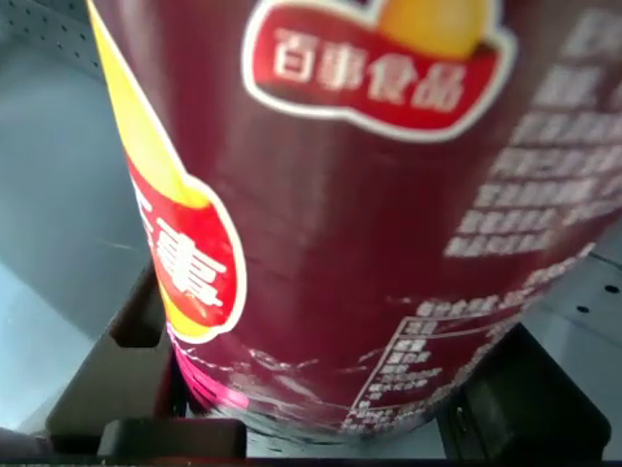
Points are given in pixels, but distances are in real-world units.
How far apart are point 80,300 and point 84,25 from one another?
0.744 feet

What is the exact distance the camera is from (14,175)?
0.304 m

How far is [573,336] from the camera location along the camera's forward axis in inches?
9.42

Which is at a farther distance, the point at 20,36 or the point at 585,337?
the point at 20,36

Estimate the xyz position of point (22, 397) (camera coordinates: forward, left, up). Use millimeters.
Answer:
(210, 151, -86)

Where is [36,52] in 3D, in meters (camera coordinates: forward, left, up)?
(0.378, 0.259, 0.171)

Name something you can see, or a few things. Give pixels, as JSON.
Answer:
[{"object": "chip can", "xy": [380, 195]}]

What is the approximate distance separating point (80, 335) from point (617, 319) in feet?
0.936

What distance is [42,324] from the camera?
9.23 inches

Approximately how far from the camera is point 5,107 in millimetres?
344

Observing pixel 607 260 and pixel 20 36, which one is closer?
pixel 607 260

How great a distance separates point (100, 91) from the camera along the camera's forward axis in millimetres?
354

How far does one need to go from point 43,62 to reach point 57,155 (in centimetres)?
12.1

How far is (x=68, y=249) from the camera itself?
26.7cm

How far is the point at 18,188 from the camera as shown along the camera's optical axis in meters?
0.297

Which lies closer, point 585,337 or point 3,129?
point 585,337

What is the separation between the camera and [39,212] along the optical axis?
0.286 metres

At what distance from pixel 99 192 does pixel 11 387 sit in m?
0.141
